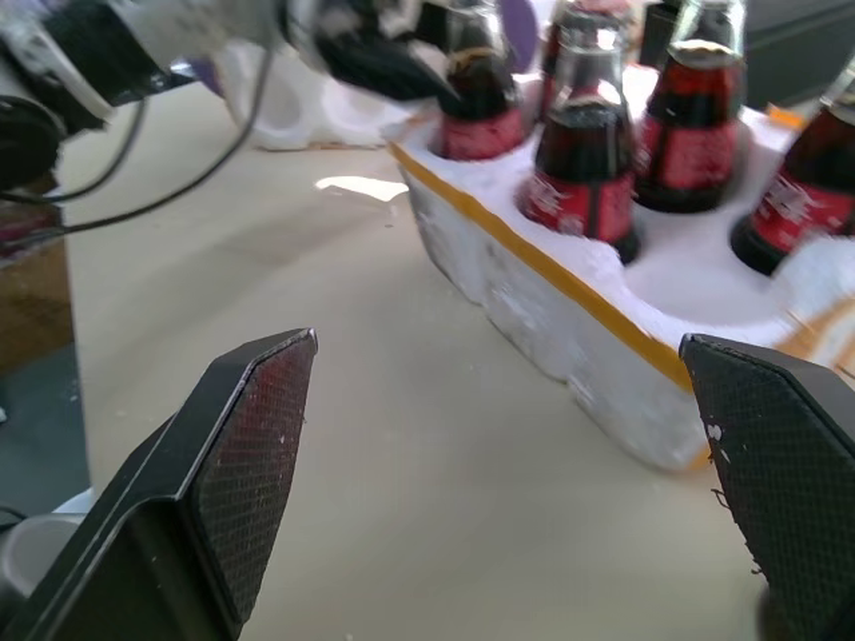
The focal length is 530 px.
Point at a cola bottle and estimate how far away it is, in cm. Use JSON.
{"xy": [482, 123], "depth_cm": 29.5}
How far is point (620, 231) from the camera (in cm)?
26.0
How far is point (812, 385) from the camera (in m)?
0.07
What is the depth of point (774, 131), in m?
0.28
